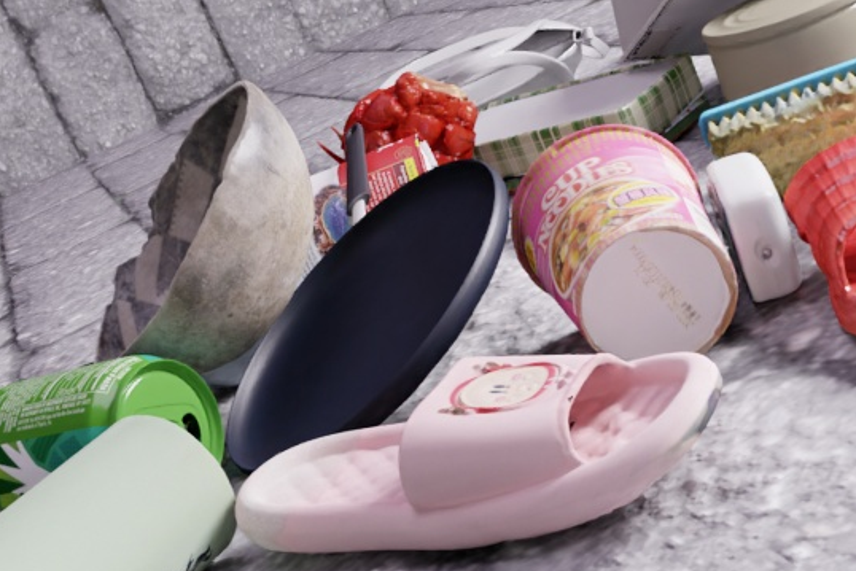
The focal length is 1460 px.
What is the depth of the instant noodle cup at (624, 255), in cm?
67.5
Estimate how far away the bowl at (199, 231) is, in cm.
81.4
